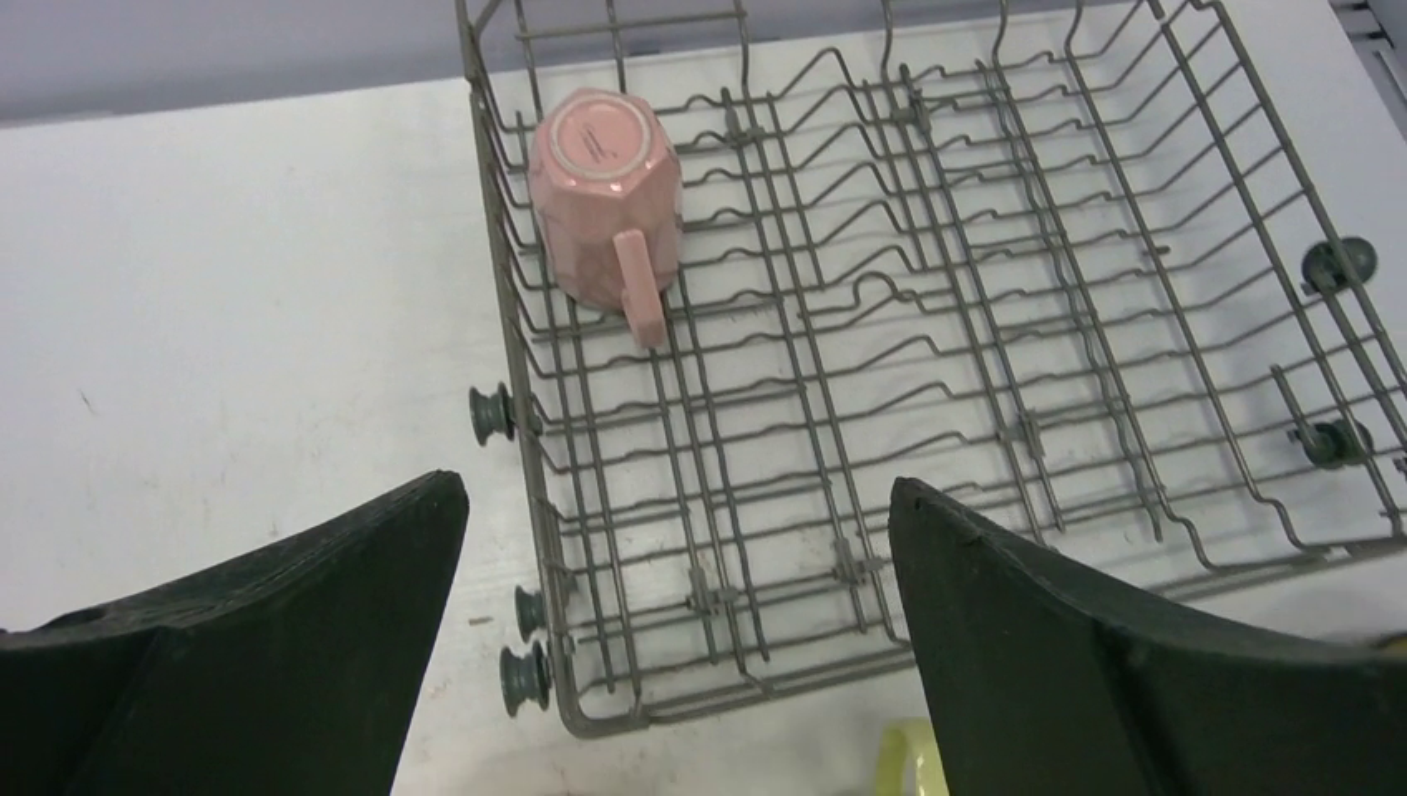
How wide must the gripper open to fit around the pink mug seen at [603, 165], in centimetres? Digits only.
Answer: 7.1
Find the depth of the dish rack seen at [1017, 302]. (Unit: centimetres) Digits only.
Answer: 46.2
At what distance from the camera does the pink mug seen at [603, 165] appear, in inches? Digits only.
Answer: 13.1
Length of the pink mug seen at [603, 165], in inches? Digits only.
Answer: 4.8
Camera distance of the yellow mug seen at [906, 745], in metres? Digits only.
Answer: 0.302
